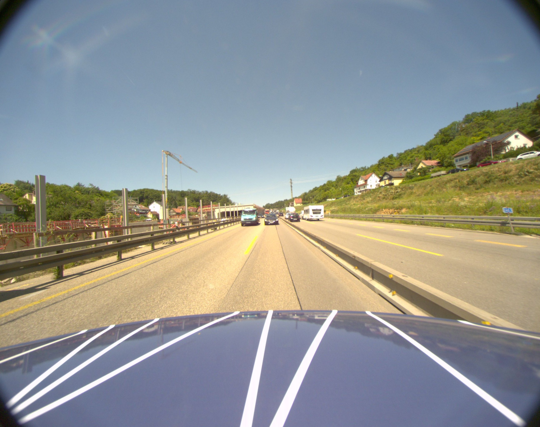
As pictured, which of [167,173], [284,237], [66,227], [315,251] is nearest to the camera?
[315,251]

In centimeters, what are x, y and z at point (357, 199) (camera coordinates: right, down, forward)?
(3093, -576, 6793)

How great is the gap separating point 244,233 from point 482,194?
39.4 metres

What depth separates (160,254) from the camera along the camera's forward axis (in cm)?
865

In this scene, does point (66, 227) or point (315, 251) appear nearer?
point (315, 251)

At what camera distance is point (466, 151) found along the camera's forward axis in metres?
57.4

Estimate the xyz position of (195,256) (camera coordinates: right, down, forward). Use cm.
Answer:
(-308, 169, 778)

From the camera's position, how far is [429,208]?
73.8 feet

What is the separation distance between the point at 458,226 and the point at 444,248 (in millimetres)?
12048

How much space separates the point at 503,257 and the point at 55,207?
382 ft

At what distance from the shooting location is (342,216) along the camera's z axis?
34.6 metres

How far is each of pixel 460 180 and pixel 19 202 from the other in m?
124

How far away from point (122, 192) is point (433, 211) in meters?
29.7

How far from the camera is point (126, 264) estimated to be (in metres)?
7.06

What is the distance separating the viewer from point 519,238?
31.3 ft

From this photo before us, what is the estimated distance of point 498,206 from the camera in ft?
49.3

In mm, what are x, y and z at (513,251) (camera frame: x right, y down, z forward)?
(8689, 1291, 6805)

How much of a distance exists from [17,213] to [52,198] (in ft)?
46.2

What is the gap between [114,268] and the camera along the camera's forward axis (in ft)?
21.4

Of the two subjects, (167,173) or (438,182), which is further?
(167,173)

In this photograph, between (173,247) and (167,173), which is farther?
(167,173)

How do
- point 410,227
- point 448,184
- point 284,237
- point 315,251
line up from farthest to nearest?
point 448,184 > point 410,227 > point 284,237 > point 315,251

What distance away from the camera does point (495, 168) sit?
3364 cm
